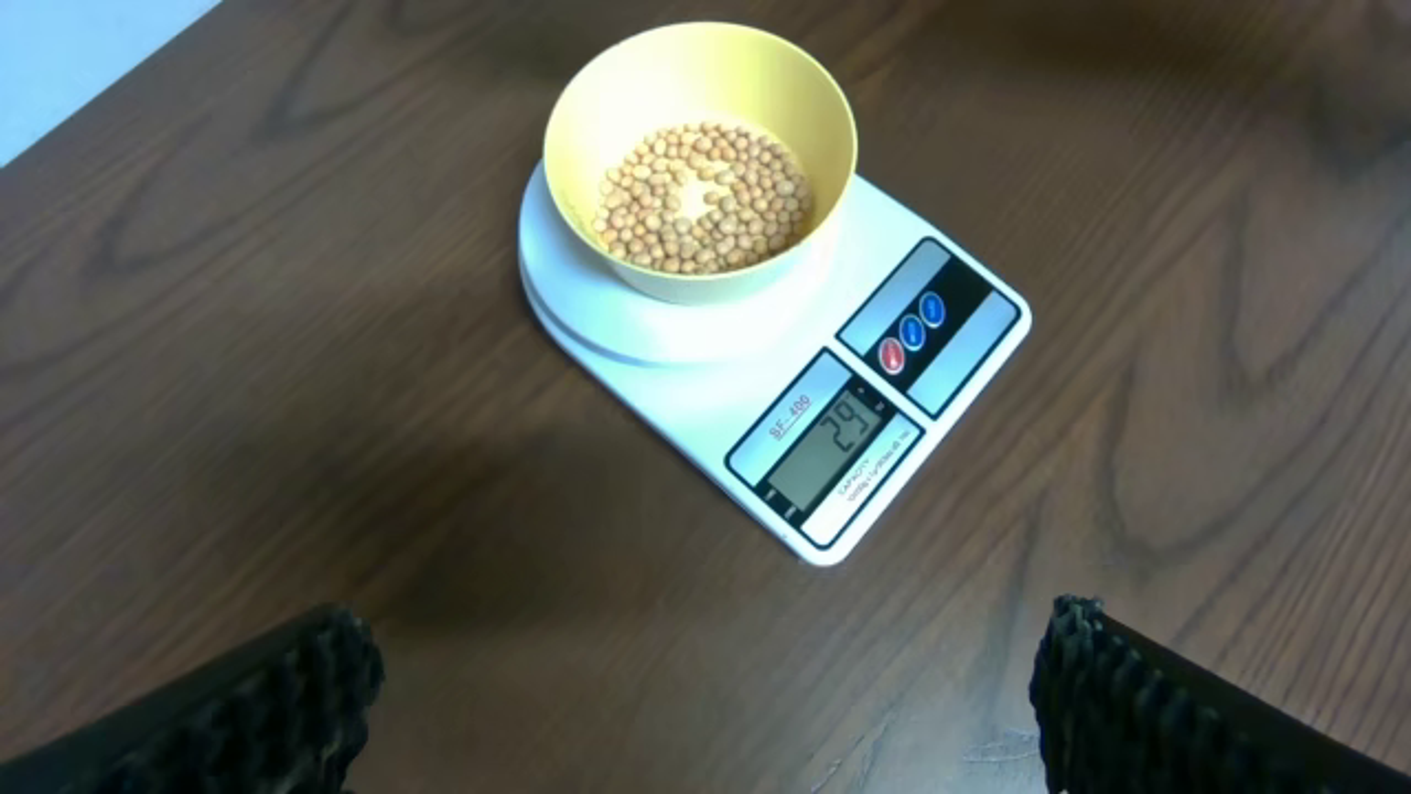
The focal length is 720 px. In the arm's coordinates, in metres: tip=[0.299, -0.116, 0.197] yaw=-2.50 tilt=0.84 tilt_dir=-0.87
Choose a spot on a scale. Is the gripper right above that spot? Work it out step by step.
Scale: pixel (805, 384)
Spot straight below the gripper: (740, 676)
Gap right in the image: about 0.029 m
Gap up in the image: about 0.113 m
Image right, in the arm's axes = (cos(yaw), sin(yaw)) = (cos(-2.50), sin(-2.50)) = (-0.801, -0.598)
Image up, in the arm's axes = (-sin(yaw), cos(yaw)) = (0.598, -0.801)
Move = gap right * image right + gap up * image up = 0.029 * (-0.801, -0.598) + 0.113 * (0.598, -0.801) = (0.044, -0.108) m
Goal = tip + move = (0.299, -0.116) + (0.044, -0.108) = (0.343, -0.224) m
Distance to move = sqrt(0.044^2 + (-0.108)^2) = 0.117 m
Lined up (within 0.02 m)? 0.117 >= 0.02, so no
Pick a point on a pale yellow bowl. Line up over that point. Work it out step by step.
Pale yellow bowl: pixel (688, 73)
Spot straight below the gripper: (740, 676)
Gap right in the image: about -0.019 m
Gap up in the image: about 0.237 m
Image right, in the arm's axes = (cos(yaw), sin(yaw)) = (cos(-2.50), sin(-2.50)) = (-0.801, -0.598)
Image up, in the arm's axes = (-sin(yaw), cos(yaw)) = (0.598, -0.801)
Move = gap right * image right + gap up * image up = -0.019 * (-0.801, -0.598) + 0.237 * (0.598, -0.801) = (0.157, -0.178) m
Goal = tip + move = (0.299, -0.116) + (0.157, -0.178) = (0.456, -0.294) m
Distance to move = sqrt(0.157^2 + (-0.178)^2) = 0.237 m
Already lined up (within 0.02 m)? 0.237 >= 0.02, so no
